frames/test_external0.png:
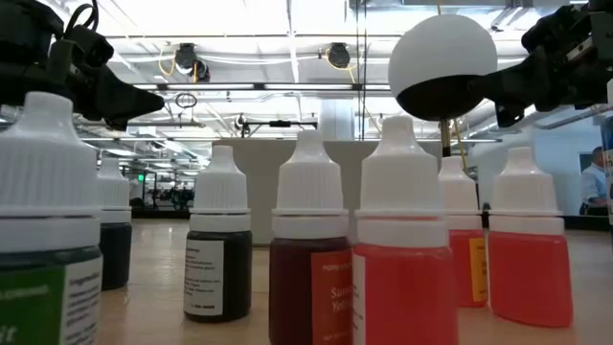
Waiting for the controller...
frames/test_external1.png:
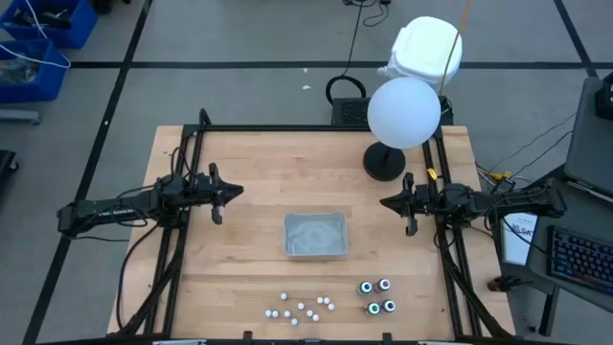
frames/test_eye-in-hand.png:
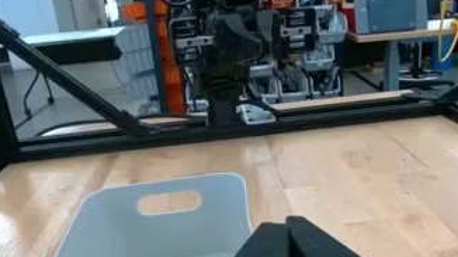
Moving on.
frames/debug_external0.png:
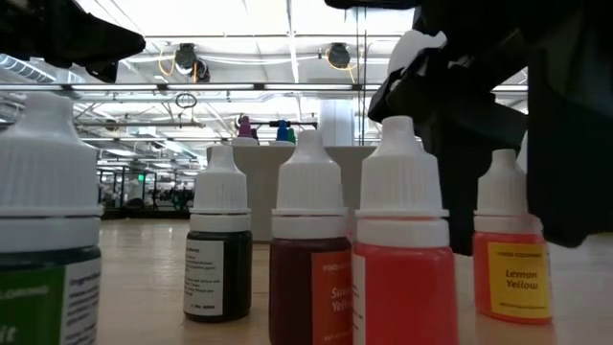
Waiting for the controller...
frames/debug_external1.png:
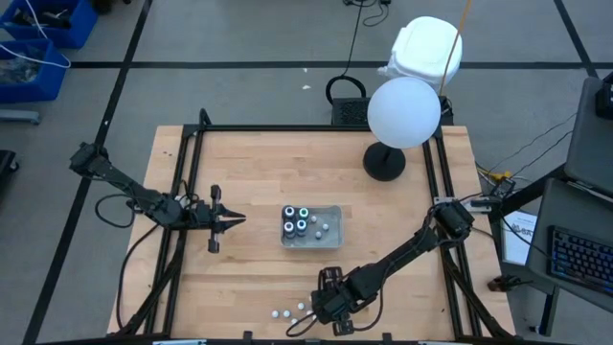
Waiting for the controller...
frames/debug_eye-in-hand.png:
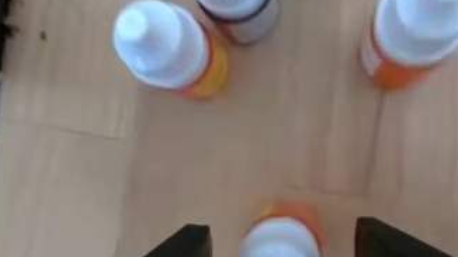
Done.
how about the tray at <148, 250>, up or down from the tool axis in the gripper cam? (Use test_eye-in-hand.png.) Down.
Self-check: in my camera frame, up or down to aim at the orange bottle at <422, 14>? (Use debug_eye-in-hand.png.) Up.
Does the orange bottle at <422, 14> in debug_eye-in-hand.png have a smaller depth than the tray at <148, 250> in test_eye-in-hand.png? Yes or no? Yes.
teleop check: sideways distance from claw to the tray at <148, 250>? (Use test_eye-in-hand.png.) Left: 9.8 cm.
